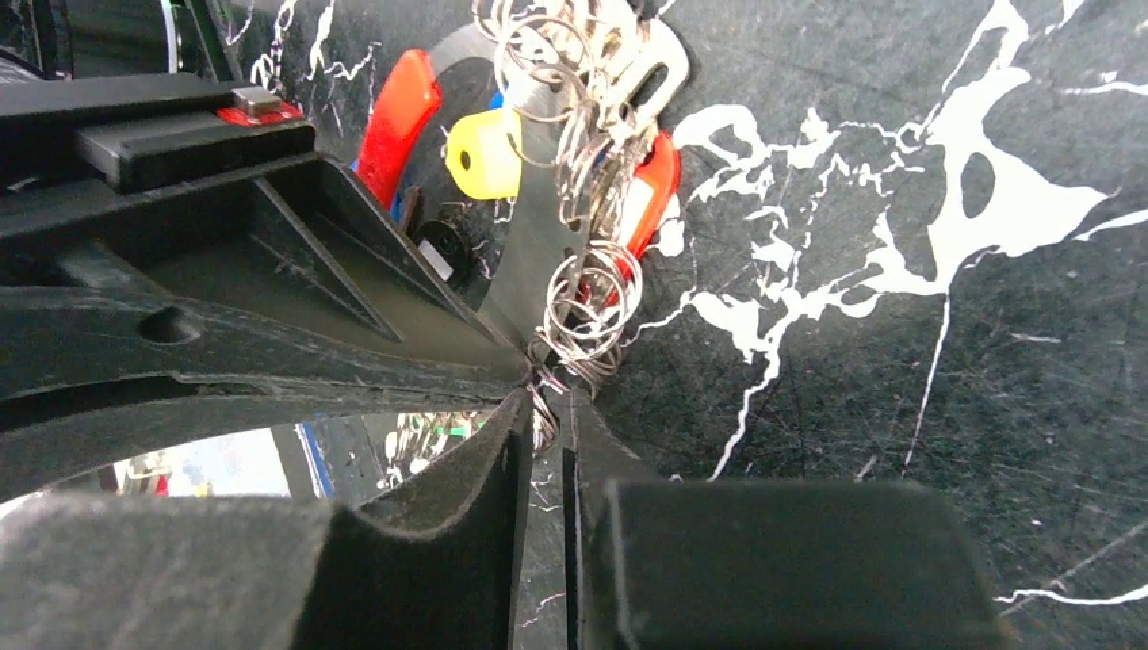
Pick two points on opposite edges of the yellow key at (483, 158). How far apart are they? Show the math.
Actual size: about 2.5 cm
Edges: (482, 199), (485, 111)
Size in pixels = sqrt((485 - 482)^2 + (199 - 111)^2) = 88 px
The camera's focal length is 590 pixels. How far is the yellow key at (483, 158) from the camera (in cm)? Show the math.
Depth = focal length * actual size / size in pixels = 590 * 2.5 / 88 = 16.8 cm
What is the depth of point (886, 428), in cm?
10.7
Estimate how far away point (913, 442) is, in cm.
10.4
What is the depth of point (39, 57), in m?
0.311
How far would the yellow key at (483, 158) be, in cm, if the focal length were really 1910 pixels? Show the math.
Depth = focal length * actual size / size in pixels = 1910 * 2.5 / 88 = 54.3 cm
